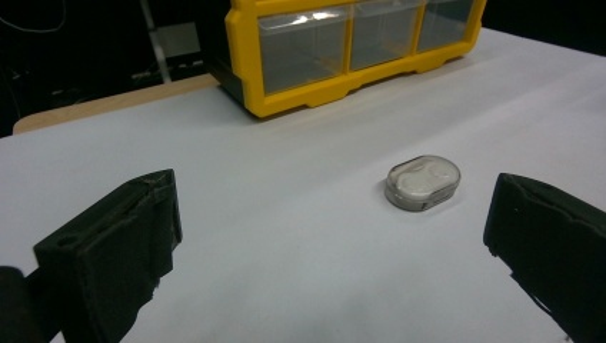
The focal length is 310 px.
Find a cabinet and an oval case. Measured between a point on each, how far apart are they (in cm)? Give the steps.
Cabinet: pixel (343, 49), depth: about 36.8 cm
Oval case: pixel (423, 183), depth: about 24.4 cm
Offset across the image: about 16.2 cm
Depth offset = 36.8 - 24.4 = 12.4 cm
Straight-line distance = sqrt(offset across the image^2 + depth offset^2) = sqrt(16.2^2 + 12.4^2) = 20.4 cm
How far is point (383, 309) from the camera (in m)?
0.183
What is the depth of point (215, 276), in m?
0.200
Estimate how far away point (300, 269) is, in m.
0.205
